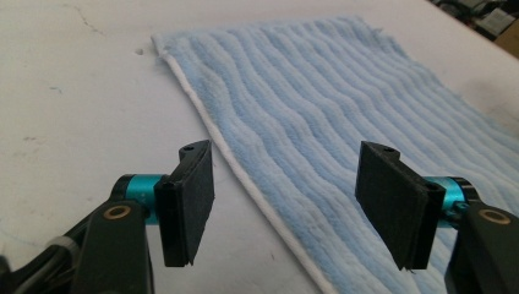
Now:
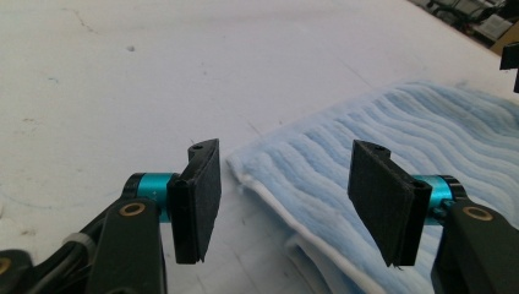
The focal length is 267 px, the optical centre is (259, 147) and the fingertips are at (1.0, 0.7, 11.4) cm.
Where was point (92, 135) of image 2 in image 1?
[100, 155]
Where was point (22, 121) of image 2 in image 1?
[23, 141]
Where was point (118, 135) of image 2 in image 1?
[128, 154]
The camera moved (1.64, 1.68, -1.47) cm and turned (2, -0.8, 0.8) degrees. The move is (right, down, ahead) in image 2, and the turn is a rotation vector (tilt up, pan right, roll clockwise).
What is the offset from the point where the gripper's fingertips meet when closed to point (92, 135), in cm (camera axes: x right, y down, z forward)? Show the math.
Match in image 1: (100, 155)
Lens distortion: small
Without the rotation = (100, 155) rotated by (-2, 0.8, -0.8) degrees = (105, 166)
Disparity in y = 166 − 135 = 31 px
Pixels from centre = 166 − 147 = 19 px
Depth = (focal length × move down − pixels from centre × move ahead) / disparity = (267 × 1.68 − 19 × (-1.47)) / 31 = (448.56 − (-27.93)) / 31 = 476.49 / 31 = 15.4 cm
Right of the camera ≈ -9.8 cm
Down from the camera ≈ -0.7 cm
Offset = (right, down, depth) − fingertips = (-9.8, -0.7, 15.4) − (1.0, 0.7, 11.4) = (-10.8, -1.4, 4.0) cm
Between the fingers? no
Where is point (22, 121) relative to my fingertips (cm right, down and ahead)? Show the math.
Match in image 1: (23, 141)
Lens distortion: small
Without the rotation = (23, 141) rotated by (-2, 0.8, -0.8) degrees = (30, 154)
Disparity in y = 154 − 121 = 33 px
Pixels from centre = 154 − 147 = 7 px
Depth = (focal length × move down − pixels from centre × move ahead) / disparity = (267 × 1.68 − 7 × (-1.47)) / 33 = (448.56 − (-10.29)) / 33 = 458.85 / 33 = 13.9 cm
Right of the camera ≈ -12.5 cm
Down from the camera ≈ -1.3 cm
Offset = (right, down, depth) − fingertips = (-12.5, -1.3, 13.9) − (1.0, 0.7, 11.4) = (-13.5, -2.0, 2.5) cm
Between the fingers? no
